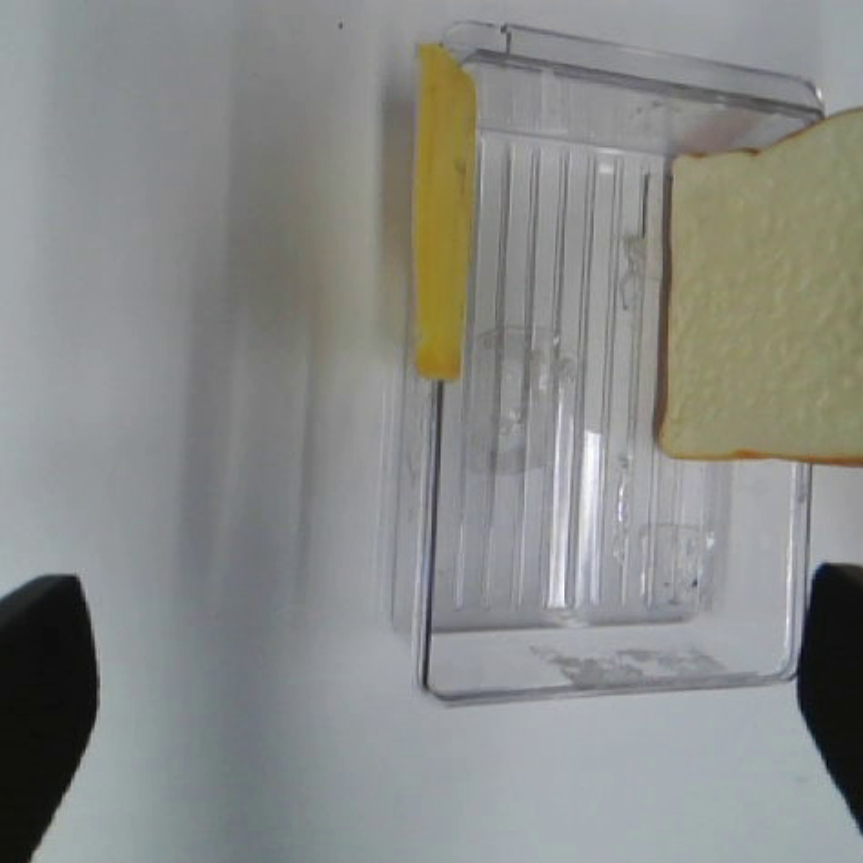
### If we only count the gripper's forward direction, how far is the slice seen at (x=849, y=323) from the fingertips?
That'd be 14.9 centimeters.

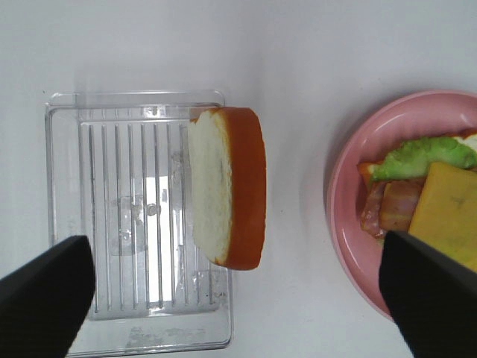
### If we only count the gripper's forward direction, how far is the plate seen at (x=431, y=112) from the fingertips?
That'd be 22.5 centimeters.

